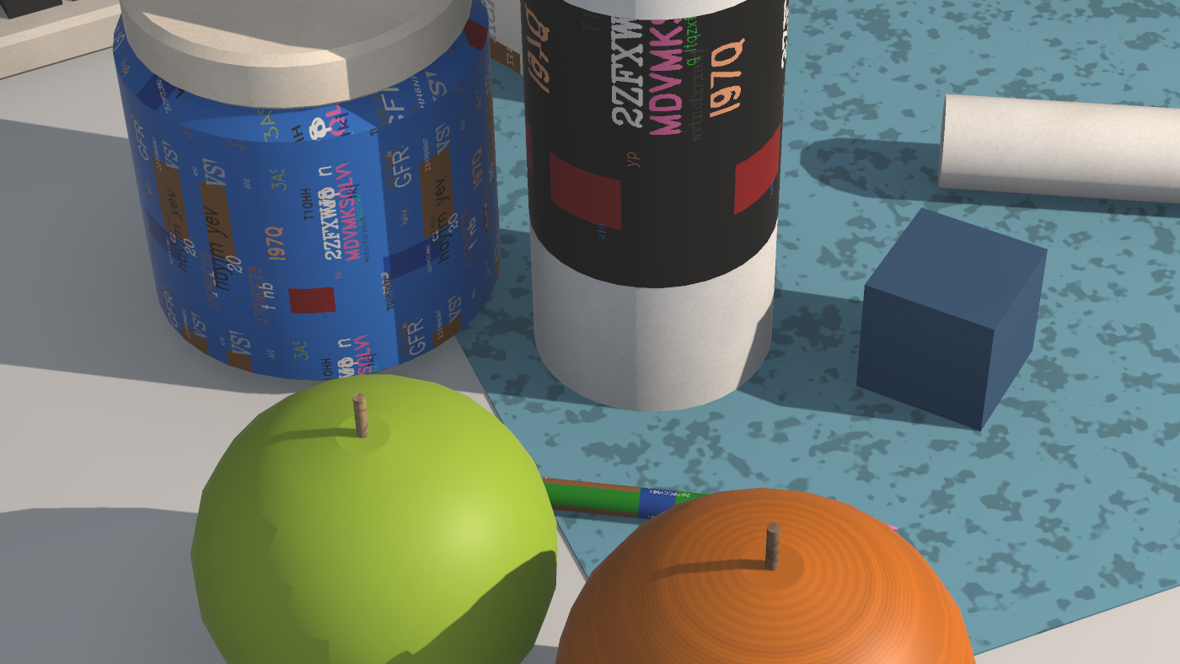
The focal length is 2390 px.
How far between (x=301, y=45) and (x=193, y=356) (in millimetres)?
107

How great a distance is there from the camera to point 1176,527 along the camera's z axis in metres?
0.550

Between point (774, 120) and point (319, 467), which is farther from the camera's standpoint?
point (774, 120)

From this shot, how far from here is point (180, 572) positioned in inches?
21.44

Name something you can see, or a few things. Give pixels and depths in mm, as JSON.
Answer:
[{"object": "block", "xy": [950, 318], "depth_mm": 556}]

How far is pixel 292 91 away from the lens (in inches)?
20.79

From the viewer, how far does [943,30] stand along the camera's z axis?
697 mm

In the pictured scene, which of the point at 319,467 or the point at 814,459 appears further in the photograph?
the point at 814,459

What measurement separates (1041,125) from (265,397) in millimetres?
213

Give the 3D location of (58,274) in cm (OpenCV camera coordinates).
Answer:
(-13.9, -1.5, 62.3)

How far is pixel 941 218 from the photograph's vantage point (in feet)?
1.909

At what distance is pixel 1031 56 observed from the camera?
2.255ft

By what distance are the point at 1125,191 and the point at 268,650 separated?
0.275 metres

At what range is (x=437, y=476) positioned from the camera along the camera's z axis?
0.472 metres

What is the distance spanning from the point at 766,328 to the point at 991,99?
9.8 centimetres

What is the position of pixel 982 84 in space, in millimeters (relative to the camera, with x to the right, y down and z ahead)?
(111, -70, 677)

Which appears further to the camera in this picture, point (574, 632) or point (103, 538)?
point (103, 538)

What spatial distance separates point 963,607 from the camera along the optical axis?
53.2cm
